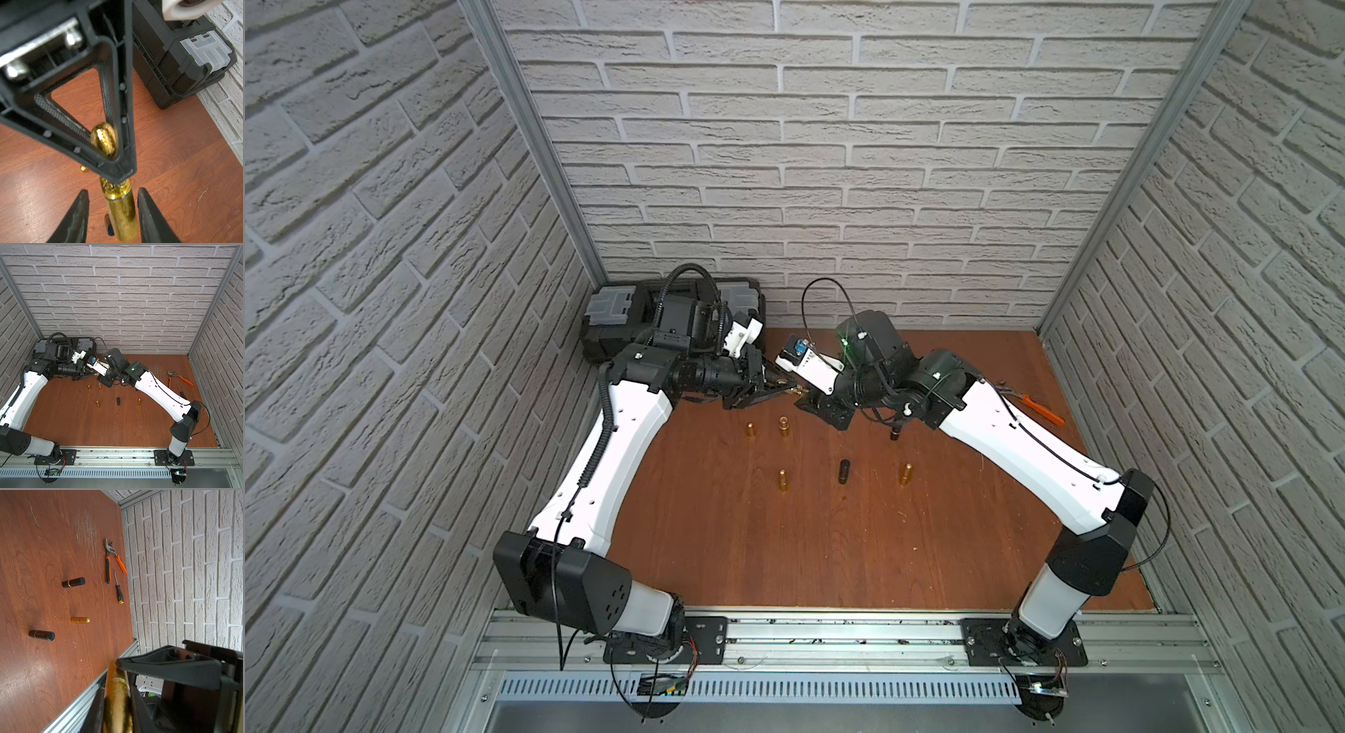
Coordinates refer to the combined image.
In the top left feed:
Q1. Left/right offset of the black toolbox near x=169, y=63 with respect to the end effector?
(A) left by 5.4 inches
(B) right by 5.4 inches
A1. B

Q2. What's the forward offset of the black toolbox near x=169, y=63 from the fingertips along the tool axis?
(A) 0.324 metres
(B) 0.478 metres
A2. A

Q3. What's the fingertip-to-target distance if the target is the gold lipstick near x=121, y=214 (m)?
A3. 0.011 metres.

